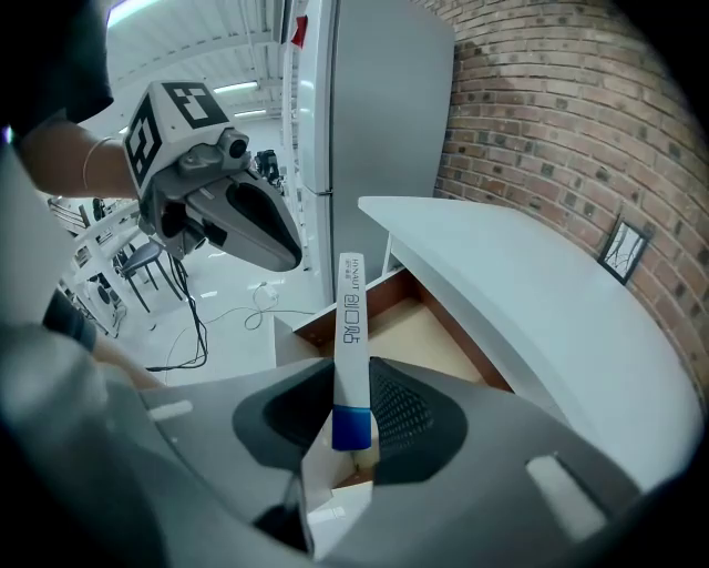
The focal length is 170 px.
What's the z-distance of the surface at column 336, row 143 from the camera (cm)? I'd say 45.3 centimeters.
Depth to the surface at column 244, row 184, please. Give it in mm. Looks like 135 millimeters.
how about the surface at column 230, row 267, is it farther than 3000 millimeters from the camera no
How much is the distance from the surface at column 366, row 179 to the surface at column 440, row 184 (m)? roughly 0.434 meters
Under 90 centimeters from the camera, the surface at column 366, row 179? yes
